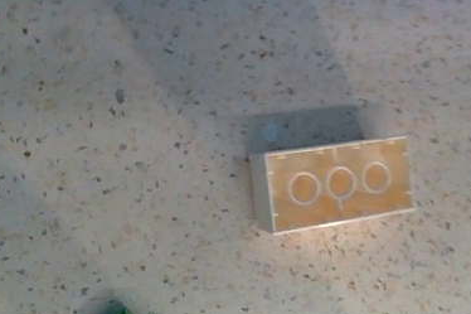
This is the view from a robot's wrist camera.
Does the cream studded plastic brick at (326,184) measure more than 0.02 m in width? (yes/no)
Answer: Yes.
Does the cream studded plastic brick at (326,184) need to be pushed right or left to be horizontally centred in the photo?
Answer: Left.
